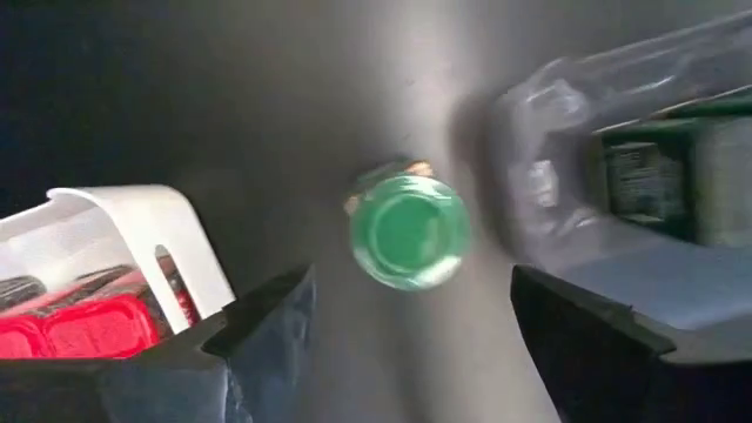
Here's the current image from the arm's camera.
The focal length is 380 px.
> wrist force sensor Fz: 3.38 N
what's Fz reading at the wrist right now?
3.38 N
> Up or down, and how much, to bring the fingers in line with the lone green-lidded jar seen at (410, 230) in the wrist camera picture, in inches?
0.2 in up
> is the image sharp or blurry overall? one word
Blurry
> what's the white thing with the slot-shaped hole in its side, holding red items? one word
Basket
> If the gripper moves 1.4 in in the direction it points, is it still short of the lone green-lidded jar seen at (410, 230), or not? (yes/no)
no
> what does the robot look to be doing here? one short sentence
The gripper looks to be lined up over a round green-topped item, probably to pick it up.
